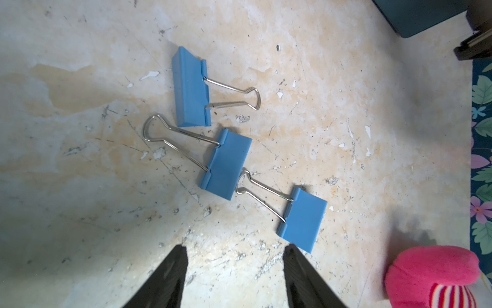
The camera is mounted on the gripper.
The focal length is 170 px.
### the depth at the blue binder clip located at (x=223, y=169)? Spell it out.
Fourteen centimetres

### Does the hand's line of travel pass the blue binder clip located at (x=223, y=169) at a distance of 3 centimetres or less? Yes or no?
Yes

